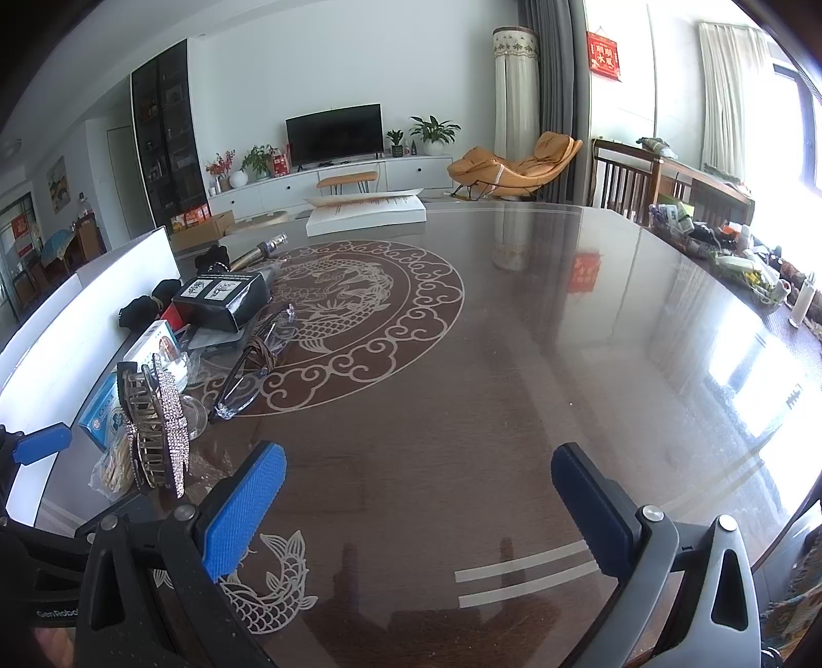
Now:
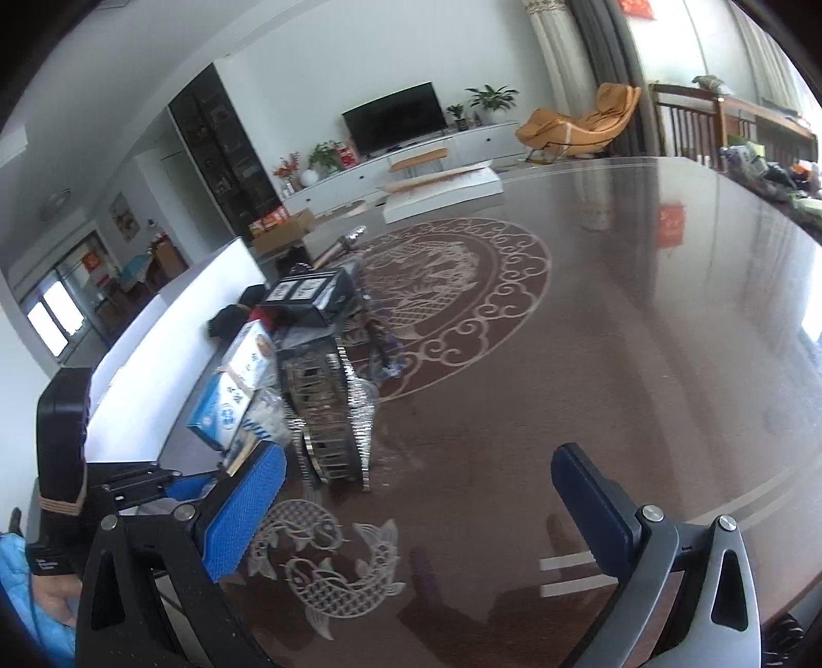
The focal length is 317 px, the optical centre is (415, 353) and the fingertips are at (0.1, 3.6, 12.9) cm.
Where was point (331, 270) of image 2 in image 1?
[247, 274]
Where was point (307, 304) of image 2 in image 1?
[221, 305]
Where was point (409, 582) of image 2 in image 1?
[322, 596]
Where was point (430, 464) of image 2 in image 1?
[335, 478]
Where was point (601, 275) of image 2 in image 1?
[509, 311]
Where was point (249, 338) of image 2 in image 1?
[154, 338]
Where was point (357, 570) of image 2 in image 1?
[267, 583]
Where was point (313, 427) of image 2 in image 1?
[212, 433]
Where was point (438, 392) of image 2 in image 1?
[344, 407]
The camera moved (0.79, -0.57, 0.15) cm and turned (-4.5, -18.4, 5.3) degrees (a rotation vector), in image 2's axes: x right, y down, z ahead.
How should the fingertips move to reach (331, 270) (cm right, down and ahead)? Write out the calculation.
Match in image 1: (247, 274)
Lens distortion: too large to triangulate
Depth ≈ 31.5 cm
Right of the camera ≈ -8.8 cm
Down from the camera ≈ -8.6 cm
Offset = (right, down, depth) − fingertips = (-8.8, -8.6, 31.5) − (0.1, 3.6, 12.9) = (-8.9, -12.2, 18.6) cm
Is that point where the fingertips would close? no
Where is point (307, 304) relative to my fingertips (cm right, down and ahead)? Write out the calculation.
Match in image 1: (221, 305)
Lens distortion: too large to triangulate
Depth ≈ 28.8 cm
Right of the camera ≈ -10.2 cm
Down from the camera ≈ -4.7 cm
Offset = (right, down, depth) − fingertips = (-10.2, -4.7, 28.8) − (0.1, 3.6, 12.9) = (-10.3, -8.3, 15.9) cm
Is that point where the fingertips would close? no
